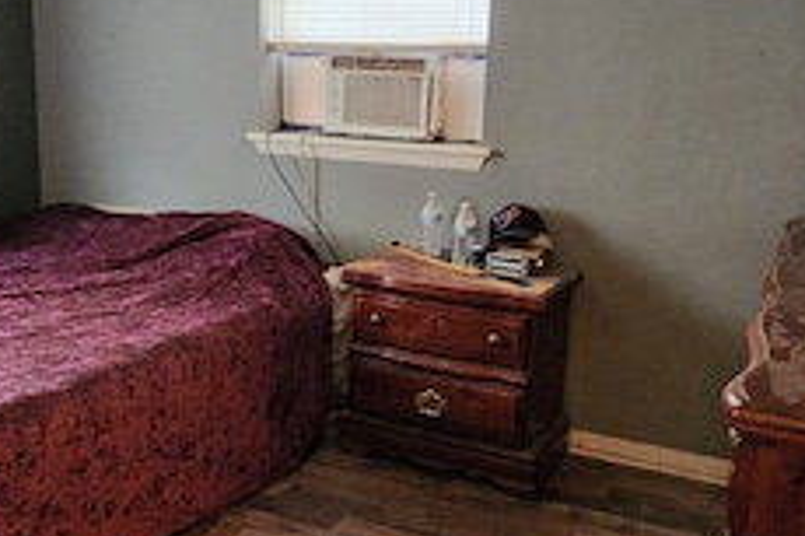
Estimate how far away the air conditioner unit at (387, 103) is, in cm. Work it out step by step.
Edges: (325, 98), (437, 98)
Actual size: about 36.2 cm
Size in pixels = 437 - 325 = 112 px
Focal length: about 930 px
Distance from the camera = focal length * actual size / size in pixels = 930 * 36.2 / 112 = 300.6 cm
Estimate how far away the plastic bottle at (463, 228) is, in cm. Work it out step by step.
Edges: (466, 197), (464, 268)
Actual size: about 21.5 cm
Size in pixels = sqrt((466 - 464)^2 + (268 - 197)^2) = 71 px
Distance from the camera = focal length * actual size / size in pixels = 930 * 21.5 / 71 = 281.6 cm
